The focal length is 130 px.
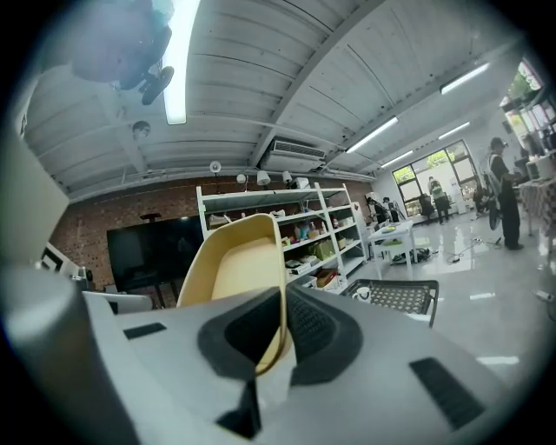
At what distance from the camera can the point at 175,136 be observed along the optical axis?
135.7 centimetres

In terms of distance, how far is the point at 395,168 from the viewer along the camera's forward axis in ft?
14.81

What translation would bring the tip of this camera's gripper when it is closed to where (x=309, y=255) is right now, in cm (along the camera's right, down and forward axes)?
(46.8, 55.6, 209.5)

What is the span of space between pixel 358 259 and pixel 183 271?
10.965 feet

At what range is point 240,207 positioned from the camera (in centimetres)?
216.7

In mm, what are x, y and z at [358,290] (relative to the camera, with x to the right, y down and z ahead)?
(455, 423, 673)

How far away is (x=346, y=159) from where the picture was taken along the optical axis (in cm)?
367.3

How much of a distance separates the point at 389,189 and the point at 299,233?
5.47 metres

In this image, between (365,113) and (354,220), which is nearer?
(365,113)

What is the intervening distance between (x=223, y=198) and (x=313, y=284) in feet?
5.54

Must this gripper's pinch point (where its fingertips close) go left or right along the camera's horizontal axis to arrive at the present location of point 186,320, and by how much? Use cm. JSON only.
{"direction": "left", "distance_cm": 4.2}

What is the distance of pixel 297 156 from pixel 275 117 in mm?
1020

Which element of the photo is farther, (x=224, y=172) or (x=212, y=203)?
(x=224, y=172)

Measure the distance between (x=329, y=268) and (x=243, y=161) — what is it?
288.2cm

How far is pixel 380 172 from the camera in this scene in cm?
513.4

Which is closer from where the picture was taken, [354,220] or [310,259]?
[310,259]

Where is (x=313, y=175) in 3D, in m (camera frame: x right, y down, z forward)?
(0.798, -1.216, 3.321)

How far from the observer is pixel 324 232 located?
2301mm

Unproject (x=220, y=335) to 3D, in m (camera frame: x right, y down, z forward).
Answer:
(-0.029, 0.052, 0.045)

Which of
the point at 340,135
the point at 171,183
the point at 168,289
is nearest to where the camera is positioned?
the point at 168,289

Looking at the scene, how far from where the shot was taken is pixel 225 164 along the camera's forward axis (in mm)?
2466

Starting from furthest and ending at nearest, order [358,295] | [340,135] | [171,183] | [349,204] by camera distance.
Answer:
[349,204] → [340,135] → [171,183] → [358,295]

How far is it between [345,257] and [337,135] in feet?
9.77

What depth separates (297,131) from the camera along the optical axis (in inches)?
71.03

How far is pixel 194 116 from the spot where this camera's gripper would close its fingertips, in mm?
1817

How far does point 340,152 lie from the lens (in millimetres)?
2871

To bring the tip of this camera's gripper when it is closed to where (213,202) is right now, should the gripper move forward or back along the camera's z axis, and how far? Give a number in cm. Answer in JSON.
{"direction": "forward", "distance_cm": 149.0}
